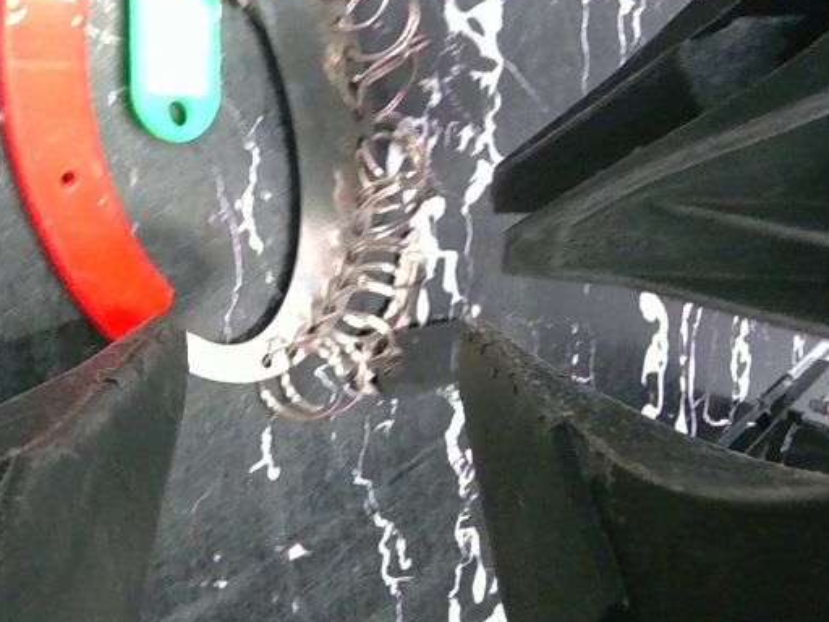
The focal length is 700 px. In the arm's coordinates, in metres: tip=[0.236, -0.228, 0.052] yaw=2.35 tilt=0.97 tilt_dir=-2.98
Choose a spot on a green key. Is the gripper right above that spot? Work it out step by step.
Green key: at (174, 26)
Where the gripper would land: (224, 298)
Error right in the picture ≈ -0.015 m
Error up in the picture ≈ 0.065 m
Picture right, in the arm's axes = (cos(yaw), sin(yaw)) = (cos(2.35), sin(2.35)) = (-0.703, 0.711)
Picture up, in the arm's axes = (-sin(yaw), cos(yaw)) = (-0.711, -0.703)
Move = error right × picture right + error up × picture up = -0.015 × (-0.703, 0.711) + 0.065 × (-0.711, -0.703) = (-0.036, -0.056) m
Target = tip + move = (0.236, -0.228) + (-0.036, -0.056) = (0.200, -0.284) m
Length of the move = √((-0.036)² + (-0.056)²) = 0.067 m
Lined up (within 0.02 m)? 0.067 ≥ 0.02, so no
